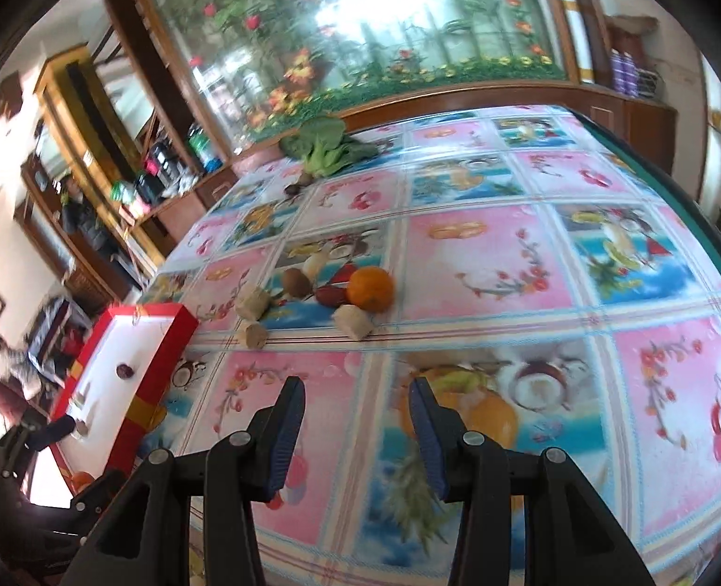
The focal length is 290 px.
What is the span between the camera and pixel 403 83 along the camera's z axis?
3.184ft

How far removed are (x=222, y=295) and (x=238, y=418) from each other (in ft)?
0.527

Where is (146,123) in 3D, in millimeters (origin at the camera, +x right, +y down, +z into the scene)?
(-3791, -3117, 3387)

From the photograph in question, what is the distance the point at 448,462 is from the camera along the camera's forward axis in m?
0.067

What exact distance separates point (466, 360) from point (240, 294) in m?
0.227

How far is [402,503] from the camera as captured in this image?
0.349 ft

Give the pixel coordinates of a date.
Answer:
(331, 295)

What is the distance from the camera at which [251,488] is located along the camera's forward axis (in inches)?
2.30

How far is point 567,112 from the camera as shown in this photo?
0.344m

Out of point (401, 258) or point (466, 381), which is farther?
point (401, 258)

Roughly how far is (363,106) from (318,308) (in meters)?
1.134

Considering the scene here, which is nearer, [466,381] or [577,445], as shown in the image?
[577,445]

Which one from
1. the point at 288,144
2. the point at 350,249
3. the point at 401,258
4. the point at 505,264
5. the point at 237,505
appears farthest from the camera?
the point at 288,144

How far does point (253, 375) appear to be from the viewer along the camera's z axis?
0.639 ft

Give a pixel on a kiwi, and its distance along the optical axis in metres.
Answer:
[296,281], 0.228 metres

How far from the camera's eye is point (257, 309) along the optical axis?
0.230m

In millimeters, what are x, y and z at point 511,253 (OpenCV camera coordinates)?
(113, -31, 194)

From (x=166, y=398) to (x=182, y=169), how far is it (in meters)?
1.681

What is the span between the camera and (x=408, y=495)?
108 millimetres
